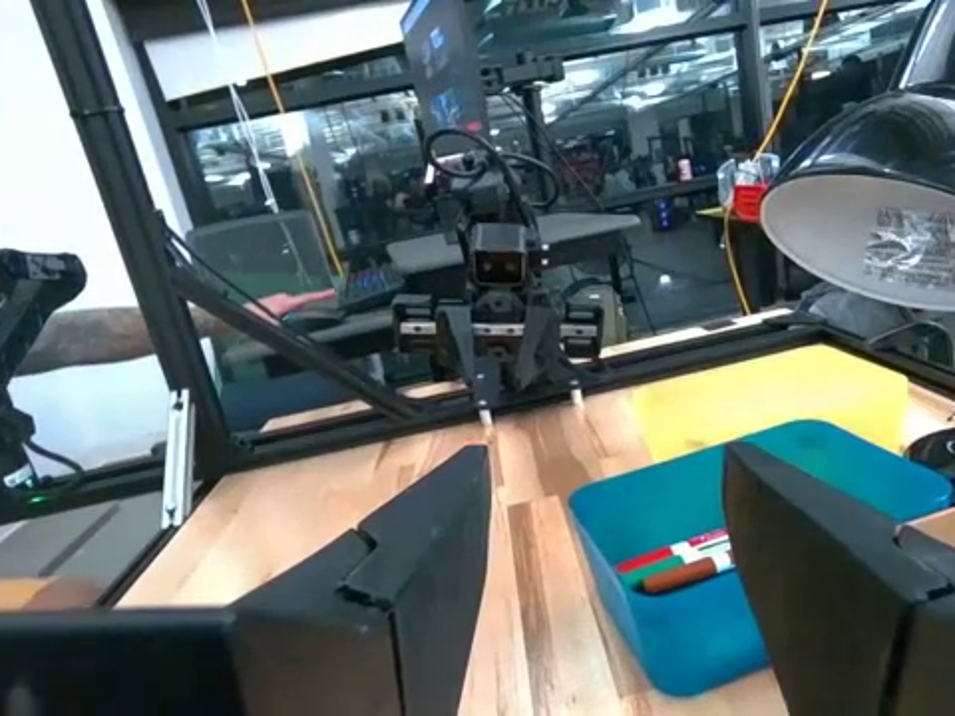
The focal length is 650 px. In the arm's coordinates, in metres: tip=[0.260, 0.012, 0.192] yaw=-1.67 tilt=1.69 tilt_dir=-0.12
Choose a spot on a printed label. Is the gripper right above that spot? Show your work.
Printed label: at (920, 239)
Going straight down, the gripper lands: below the picture
Error right in the picture: about 0.170 m
Error up in the picture: about 0.215 m
Picture right, in the arm's axes = (cos(yaw), sin(yaw)) = (cos(-1.67), sin(-1.67)) = (-0.099, -0.995)
Picture up, in the arm's axes = (-sin(yaw), cos(yaw)) = (0.995, -0.099)
Move = error right * picture right + error up * picture up = 0.170 * (-0.099, -0.995) + 0.215 * (0.995, -0.099) = (0.197, -0.190) m
Goal = tip + move = (0.260, 0.012) + (0.197, -0.190) = (0.457, -0.178) m
Length of the move = sqrt(0.197^2 + (-0.190)^2) = 0.274 m
Lined up (within 0.02 m)? 0.274 >= 0.02, so no
